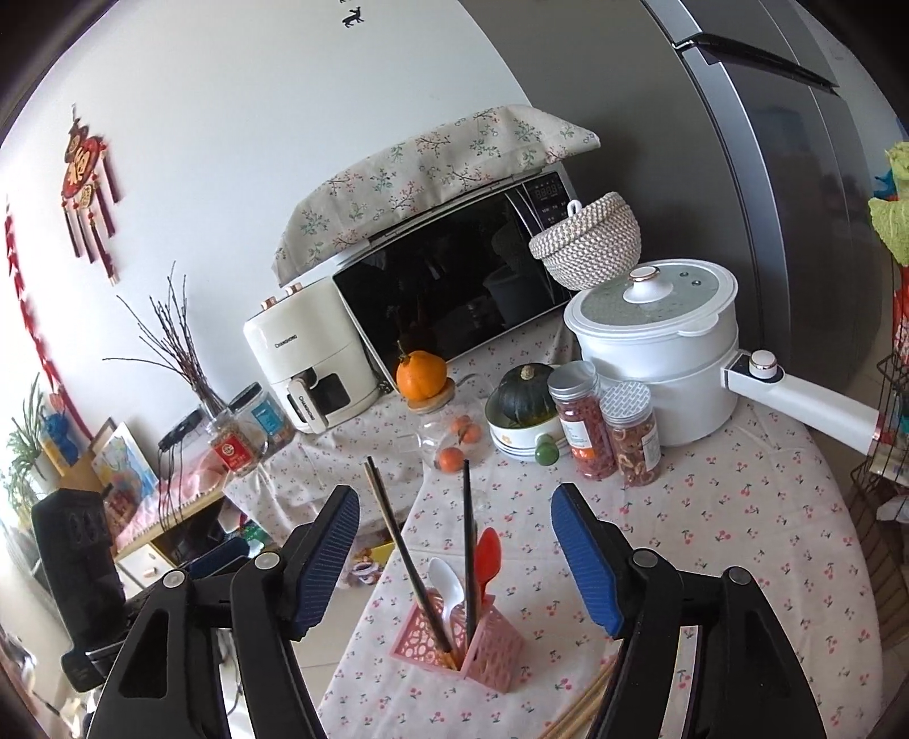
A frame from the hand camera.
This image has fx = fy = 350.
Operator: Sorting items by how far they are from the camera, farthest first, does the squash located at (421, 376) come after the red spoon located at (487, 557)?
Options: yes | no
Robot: no
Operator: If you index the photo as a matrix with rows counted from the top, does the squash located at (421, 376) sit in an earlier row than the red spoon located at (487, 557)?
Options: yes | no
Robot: yes
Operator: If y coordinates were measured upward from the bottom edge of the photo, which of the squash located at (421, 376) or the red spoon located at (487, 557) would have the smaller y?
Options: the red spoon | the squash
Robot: the red spoon
